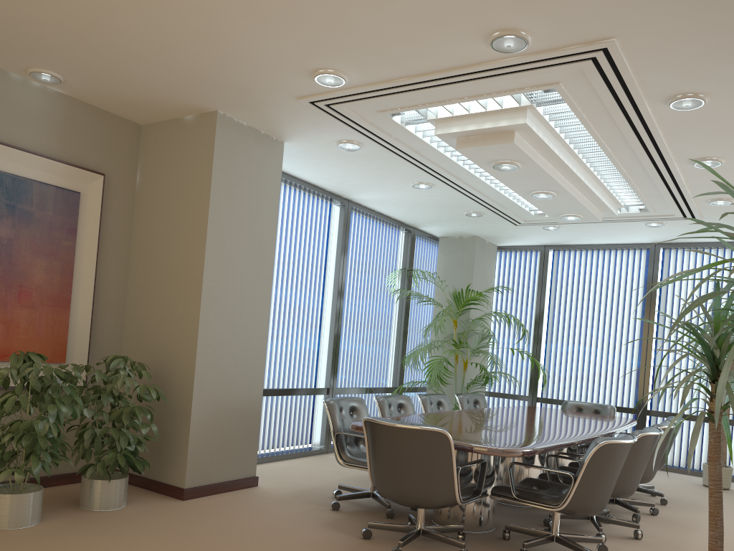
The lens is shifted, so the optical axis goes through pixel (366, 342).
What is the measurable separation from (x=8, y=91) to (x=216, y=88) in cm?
148

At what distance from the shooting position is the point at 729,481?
735 cm

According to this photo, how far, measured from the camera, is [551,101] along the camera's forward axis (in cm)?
431

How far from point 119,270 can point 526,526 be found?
395cm

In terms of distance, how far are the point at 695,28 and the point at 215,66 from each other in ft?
9.24

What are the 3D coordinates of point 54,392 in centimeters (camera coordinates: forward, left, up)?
(393, 194, -31)

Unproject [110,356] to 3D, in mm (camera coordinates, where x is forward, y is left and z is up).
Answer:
(4589, 1860, -102)

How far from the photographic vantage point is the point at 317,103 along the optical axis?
4.58 m

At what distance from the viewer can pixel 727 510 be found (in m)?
6.23

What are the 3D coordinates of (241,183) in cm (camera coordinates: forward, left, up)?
(519, 103, 131)

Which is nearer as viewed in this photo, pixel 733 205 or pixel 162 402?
pixel 162 402

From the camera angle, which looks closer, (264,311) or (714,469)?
(714,469)

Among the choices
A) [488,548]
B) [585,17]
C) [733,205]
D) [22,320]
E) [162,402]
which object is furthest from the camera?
[733,205]

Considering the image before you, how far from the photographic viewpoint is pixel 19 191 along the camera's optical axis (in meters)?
4.58

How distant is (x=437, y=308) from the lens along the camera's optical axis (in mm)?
9397

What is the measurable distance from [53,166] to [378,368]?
4.91 m

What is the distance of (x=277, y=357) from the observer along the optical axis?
684cm

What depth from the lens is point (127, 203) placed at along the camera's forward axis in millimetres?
5373

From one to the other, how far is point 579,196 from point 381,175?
1.93 m

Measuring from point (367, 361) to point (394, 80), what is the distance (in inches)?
186

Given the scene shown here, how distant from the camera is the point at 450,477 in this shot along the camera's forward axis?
12.8 feet

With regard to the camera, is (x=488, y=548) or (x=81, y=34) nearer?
(x=81, y=34)

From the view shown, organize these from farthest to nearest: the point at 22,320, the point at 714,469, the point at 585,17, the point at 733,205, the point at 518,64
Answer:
the point at 733,205 → the point at 22,320 → the point at 518,64 → the point at 585,17 → the point at 714,469
